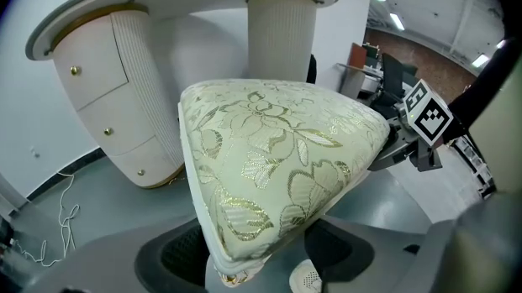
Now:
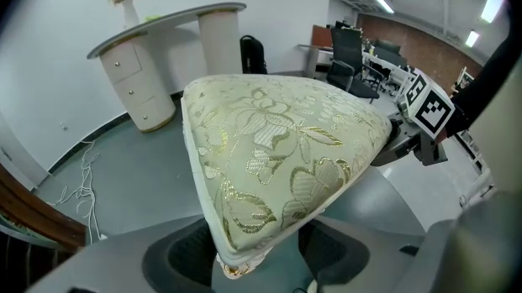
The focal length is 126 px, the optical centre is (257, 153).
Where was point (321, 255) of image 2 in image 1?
on the gripper
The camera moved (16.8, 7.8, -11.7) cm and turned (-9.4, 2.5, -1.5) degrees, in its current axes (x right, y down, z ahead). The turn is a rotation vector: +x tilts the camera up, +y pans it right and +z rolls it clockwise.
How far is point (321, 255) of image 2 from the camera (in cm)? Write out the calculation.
Match in image 1: it moves with the camera, so can't triangulate
Depth ≈ 6.1 cm
